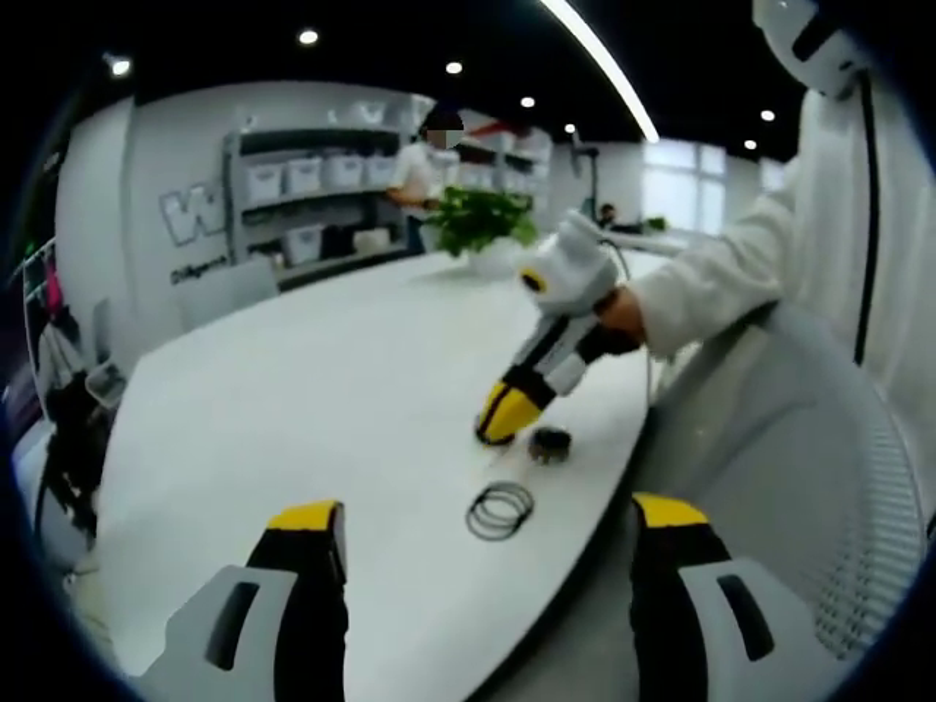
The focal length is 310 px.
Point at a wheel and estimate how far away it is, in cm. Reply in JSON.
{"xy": [552, 443], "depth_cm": 27.5}
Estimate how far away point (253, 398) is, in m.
0.379
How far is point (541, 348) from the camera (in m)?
0.283
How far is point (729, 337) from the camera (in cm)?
26.4
